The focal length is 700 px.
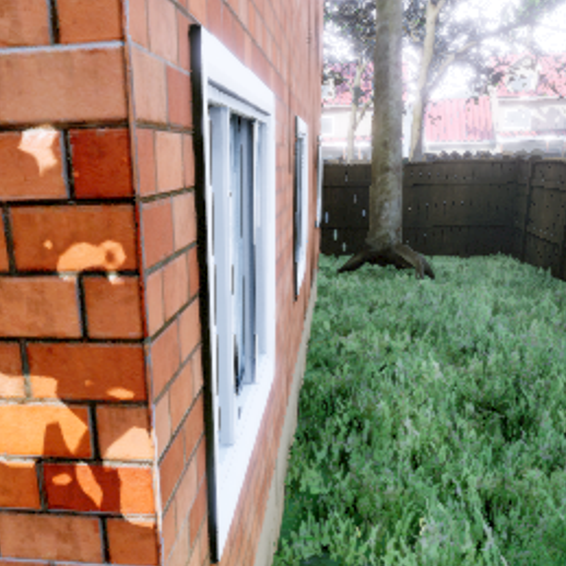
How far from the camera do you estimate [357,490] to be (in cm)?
528

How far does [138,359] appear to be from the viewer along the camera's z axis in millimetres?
1316

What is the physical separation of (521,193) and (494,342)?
390 inches

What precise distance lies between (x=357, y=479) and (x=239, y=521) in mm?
2891

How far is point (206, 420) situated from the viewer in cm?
185

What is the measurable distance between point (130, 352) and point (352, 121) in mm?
44256

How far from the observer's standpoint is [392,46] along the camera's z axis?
15.6 metres

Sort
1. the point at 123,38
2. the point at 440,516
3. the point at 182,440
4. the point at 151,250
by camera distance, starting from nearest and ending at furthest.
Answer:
the point at 123,38, the point at 151,250, the point at 182,440, the point at 440,516

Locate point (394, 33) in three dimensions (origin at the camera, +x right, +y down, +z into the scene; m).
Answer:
(2.14, -4.79, 15.64)

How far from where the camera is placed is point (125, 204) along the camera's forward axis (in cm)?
127

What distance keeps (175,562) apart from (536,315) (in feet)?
37.8

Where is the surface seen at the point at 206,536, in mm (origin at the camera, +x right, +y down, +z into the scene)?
(-219, 725, 1881)

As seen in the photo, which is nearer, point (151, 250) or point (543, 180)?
point (151, 250)

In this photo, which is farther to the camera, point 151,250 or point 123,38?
point 151,250

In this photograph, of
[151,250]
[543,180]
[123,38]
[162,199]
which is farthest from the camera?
[543,180]

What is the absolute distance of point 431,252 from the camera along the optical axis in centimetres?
1918

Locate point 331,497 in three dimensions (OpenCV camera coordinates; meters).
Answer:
(0.35, 1.59, 4.99)

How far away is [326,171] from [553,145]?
4581cm

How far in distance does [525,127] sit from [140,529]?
205ft

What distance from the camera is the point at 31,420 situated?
1.35m

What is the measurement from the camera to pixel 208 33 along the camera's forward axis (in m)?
1.81

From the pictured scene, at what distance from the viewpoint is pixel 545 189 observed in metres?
16.3

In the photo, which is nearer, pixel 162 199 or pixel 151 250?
pixel 151 250
